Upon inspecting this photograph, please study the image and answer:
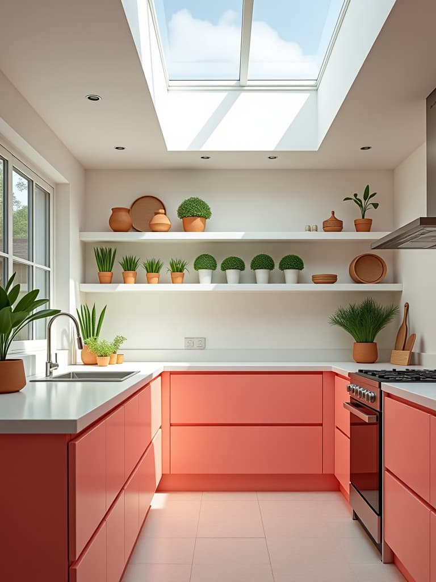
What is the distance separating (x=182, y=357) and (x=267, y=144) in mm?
1663

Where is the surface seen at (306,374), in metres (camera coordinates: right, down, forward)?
(0.59, 0.55, 3.71)

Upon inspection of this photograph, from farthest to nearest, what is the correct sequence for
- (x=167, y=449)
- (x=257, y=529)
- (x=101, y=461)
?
1. (x=167, y=449)
2. (x=257, y=529)
3. (x=101, y=461)

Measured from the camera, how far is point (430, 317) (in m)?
3.56

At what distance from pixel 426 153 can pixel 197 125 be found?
1505mm

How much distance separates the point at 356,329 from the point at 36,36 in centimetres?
278

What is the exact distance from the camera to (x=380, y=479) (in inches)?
104

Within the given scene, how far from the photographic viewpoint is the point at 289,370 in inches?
145

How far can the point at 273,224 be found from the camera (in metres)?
4.30

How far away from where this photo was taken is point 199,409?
12.1ft

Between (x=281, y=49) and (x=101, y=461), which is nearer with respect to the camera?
(x=101, y=461)

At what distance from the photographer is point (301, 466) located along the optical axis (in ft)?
12.0

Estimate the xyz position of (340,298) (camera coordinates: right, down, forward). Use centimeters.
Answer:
(93, 5, 428)

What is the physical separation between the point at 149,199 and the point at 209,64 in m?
1.14

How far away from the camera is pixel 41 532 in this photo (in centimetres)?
151

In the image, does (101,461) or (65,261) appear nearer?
(101,461)

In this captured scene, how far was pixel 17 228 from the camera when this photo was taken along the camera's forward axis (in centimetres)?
321

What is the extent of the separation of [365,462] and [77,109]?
2.43 metres

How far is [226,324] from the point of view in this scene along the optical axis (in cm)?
427

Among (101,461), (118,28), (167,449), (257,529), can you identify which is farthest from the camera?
(167,449)

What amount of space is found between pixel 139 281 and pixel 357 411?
6.69ft

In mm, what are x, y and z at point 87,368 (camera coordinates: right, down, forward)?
(-847, 498, 3635)

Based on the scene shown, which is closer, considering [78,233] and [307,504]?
[307,504]
